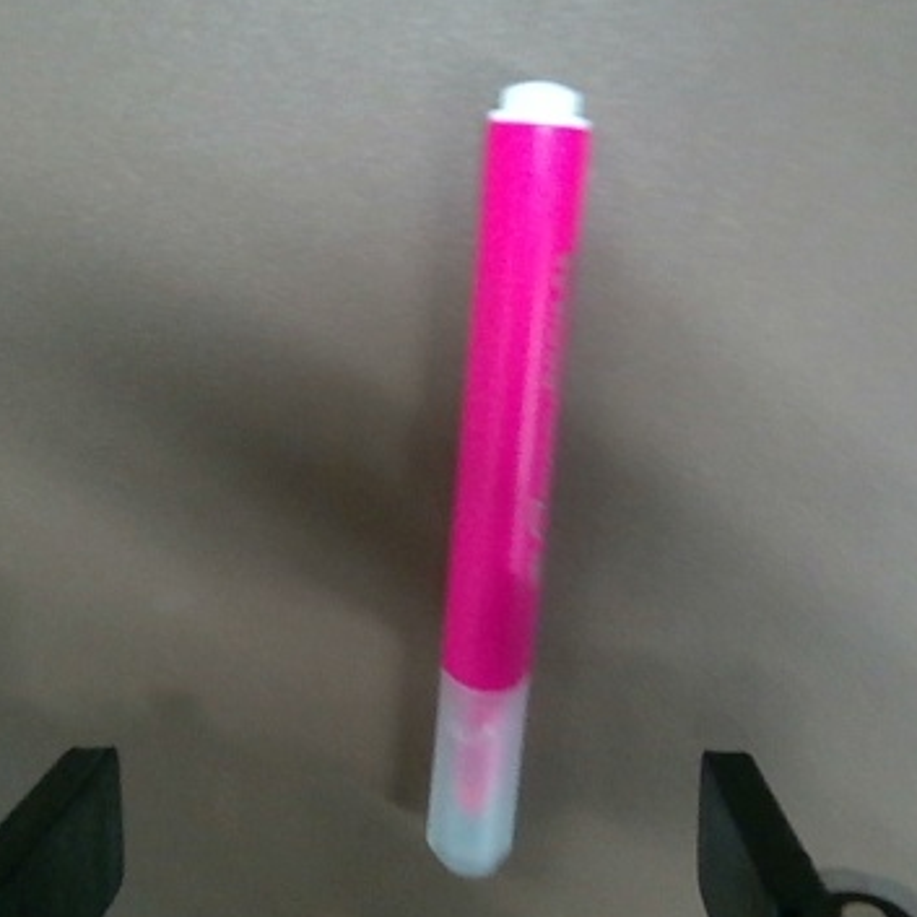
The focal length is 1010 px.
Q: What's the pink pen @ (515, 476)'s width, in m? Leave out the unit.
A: 0.015
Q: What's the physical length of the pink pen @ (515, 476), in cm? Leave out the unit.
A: 13.4
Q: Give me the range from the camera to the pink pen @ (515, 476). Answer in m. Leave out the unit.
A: 0.157
